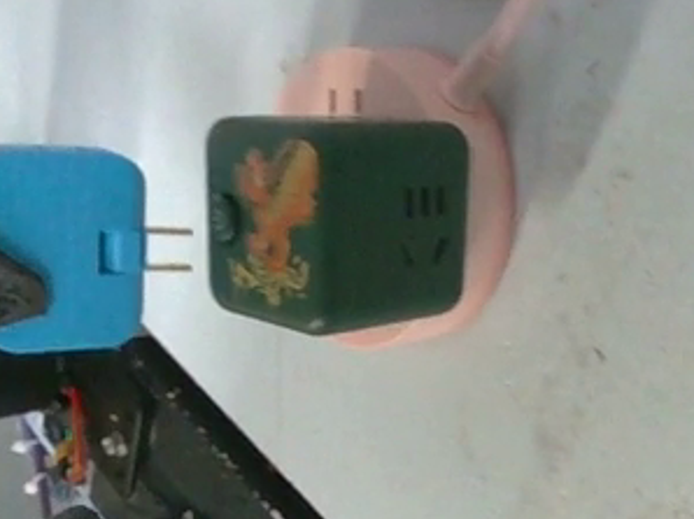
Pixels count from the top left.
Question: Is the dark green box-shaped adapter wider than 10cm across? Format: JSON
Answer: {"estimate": false}

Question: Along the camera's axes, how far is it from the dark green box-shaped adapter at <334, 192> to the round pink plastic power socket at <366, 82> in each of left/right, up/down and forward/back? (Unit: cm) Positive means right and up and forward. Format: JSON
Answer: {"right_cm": 0.6, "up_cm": 4.8, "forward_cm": 6.1}

